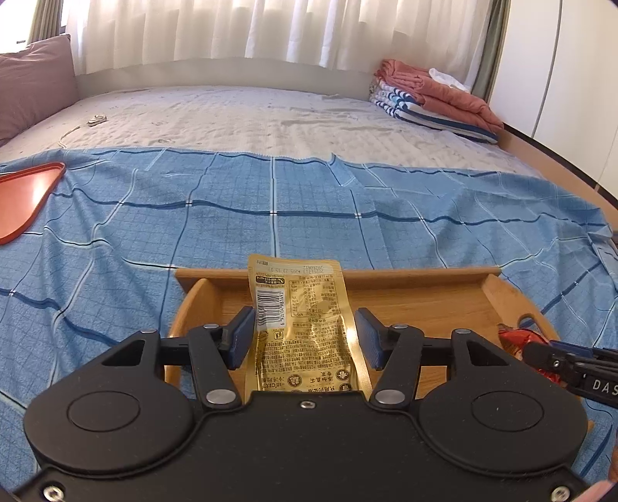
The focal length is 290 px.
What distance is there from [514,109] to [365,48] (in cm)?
77.7

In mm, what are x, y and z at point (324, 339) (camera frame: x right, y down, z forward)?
(8, 48, 141)

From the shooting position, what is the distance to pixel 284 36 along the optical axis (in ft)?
3.422

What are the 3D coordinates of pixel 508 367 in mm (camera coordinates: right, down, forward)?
(57, 35, 62)

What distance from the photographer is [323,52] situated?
109.7 centimetres

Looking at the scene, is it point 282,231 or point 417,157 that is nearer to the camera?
point 282,231

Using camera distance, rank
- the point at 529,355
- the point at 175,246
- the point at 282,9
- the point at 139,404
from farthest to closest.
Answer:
the point at 282,9, the point at 175,246, the point at 529,355, the point at 139,404

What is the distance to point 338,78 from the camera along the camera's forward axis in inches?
47.99

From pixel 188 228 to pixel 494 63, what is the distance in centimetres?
166.5

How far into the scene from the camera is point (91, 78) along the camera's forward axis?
0.924 m

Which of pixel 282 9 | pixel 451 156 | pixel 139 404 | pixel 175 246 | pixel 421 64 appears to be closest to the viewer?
pixel 139 404

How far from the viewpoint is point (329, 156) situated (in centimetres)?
57.1

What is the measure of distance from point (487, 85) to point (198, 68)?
4.833ft

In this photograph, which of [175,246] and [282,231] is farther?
[282,231]

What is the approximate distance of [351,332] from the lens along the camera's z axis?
5.59 inches

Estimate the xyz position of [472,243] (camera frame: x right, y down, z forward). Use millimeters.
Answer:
(248, -1, 387)

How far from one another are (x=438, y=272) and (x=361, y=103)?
3.704 ft

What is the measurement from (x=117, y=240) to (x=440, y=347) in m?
0.317

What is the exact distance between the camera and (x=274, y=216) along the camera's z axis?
0.346 metres

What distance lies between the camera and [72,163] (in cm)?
39.0

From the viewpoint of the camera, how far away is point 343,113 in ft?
3.141

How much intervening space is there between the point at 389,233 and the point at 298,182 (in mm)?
149

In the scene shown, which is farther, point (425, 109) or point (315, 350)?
point (425, 109)
